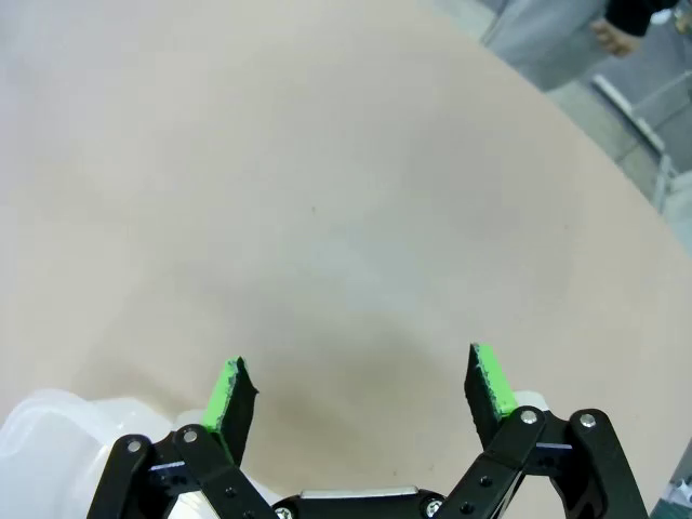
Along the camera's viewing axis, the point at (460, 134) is 280 mm out.
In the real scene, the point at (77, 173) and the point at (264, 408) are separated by 216 mm, point to point.
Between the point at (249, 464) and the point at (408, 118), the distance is 268 mm.
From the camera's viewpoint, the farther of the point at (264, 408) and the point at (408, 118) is the point at (408, 118).
